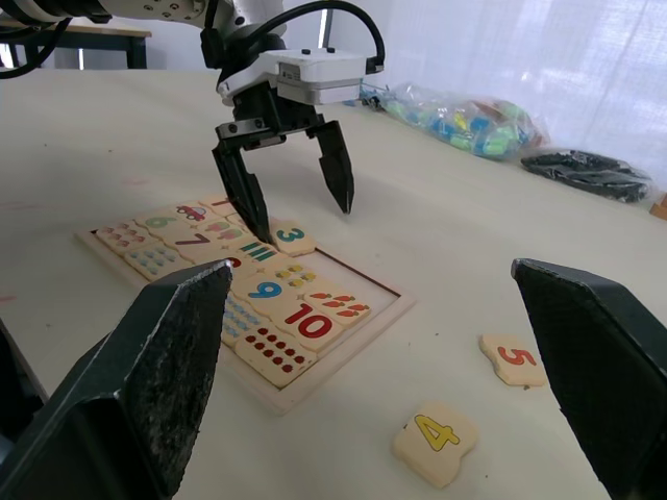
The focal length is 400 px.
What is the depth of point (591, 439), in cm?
7.3
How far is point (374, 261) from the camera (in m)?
0.310
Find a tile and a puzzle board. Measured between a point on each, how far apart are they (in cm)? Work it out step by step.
Tile: pixel (436, 438), depth ≈ 18.2 cm
Puzzle board: pixel (149, 240), depth ≈ 28.0 cm
Difference in the image plane ≈ 19.7 cm
Depth difference = 28.0 − 18.2 = 9.8 cm
Distance = √(difference in the image plane² + depth difference²) = √(19.7² + 9.8²) = 22.0 cm
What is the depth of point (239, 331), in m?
0.216
